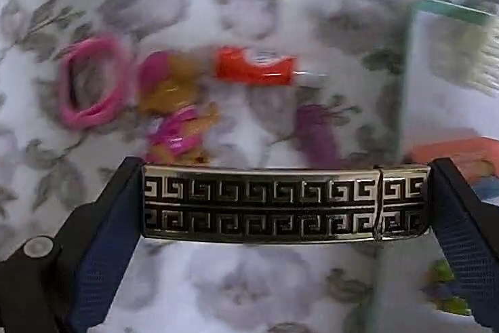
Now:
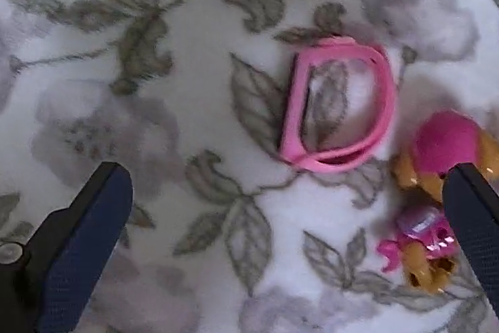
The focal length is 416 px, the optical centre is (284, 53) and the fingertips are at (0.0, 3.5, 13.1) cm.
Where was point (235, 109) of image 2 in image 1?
[43, 109]
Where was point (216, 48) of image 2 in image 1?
[24, 79]
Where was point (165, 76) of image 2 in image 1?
[1, 106]
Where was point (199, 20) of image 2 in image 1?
[12, 67]
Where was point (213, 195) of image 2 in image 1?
[42, 165]
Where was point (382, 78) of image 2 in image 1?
[116, 56]
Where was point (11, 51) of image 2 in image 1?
out of view
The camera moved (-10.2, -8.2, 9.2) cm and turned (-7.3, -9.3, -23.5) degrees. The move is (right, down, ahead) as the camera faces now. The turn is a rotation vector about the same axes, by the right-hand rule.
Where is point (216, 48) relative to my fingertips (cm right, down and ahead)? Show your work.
Match in image 1: (24, 79)
Lens distortion: too large to triangulate
Depth: about 19.7 cm
Right of the camera = (x - centre x) * depth / focal length = (216 - 284) * 19.7 / 416 = -3.2 cm
Down from the camera = (y - centre y) * depth / focal length = (48 - 53) * 19.7 / 416 = -0.2 cm
From the fingertips = (right, down, depth) - fingertips = (-3.2, -0.2, 19.7) - (0.0, 3.5, 13.1) = (-3.2, -3.7, 6.6) cm
Between the fingers? no
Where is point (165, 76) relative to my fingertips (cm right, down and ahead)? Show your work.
Match in image 1: (1, 106)
Lens distortion: too large to triangulate
Depth: about 19.0 cm
Right of the camera: about -5.6 cm
Down from the camera: about 1.1 cm
From the fingertips = (right, down, depth) - fingertips = (-5.6, 1.1, 19.0) - (0.0, 3.5, 13.1) = (-5.6, -2.4, 5.9) cm
Between the fingers? no
